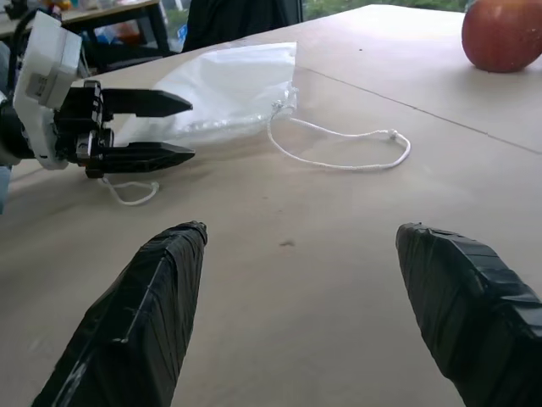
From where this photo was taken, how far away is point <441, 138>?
roughly 279 millimetres
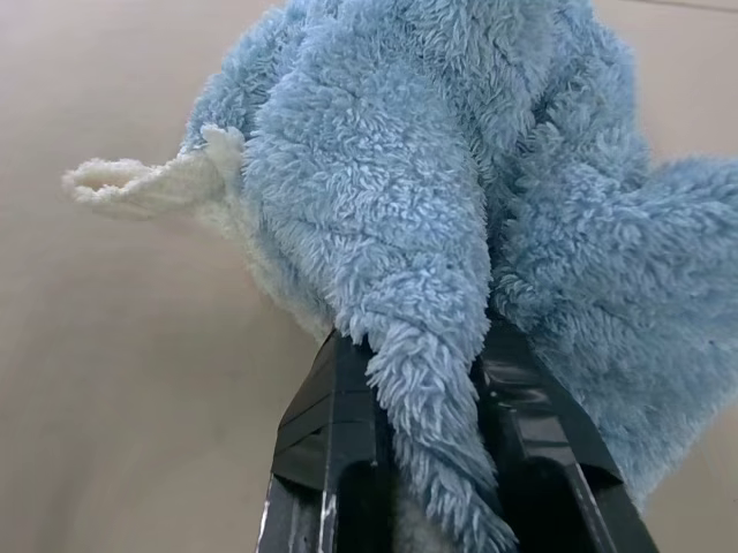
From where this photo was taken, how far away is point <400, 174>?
roughly 75 millimetres
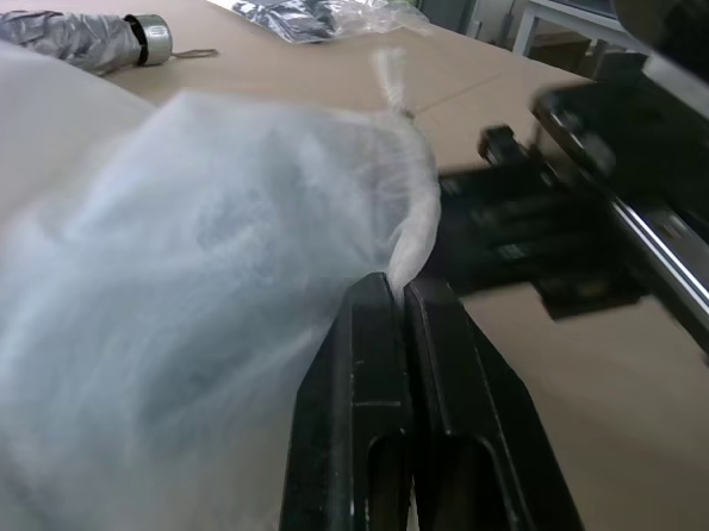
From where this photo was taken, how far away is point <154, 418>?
roughly 75 millimetres
